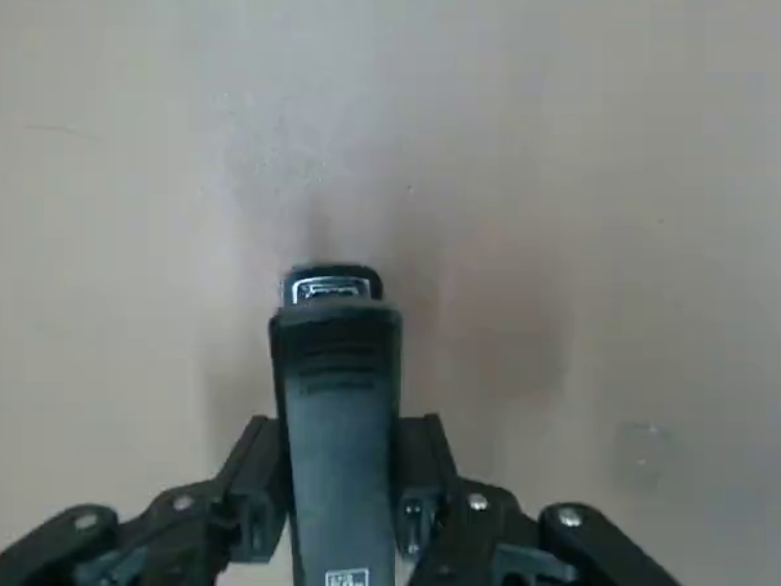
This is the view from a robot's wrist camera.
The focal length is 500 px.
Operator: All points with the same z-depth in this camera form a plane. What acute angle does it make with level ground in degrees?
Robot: 9
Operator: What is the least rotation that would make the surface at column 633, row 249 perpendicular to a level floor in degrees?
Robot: 90
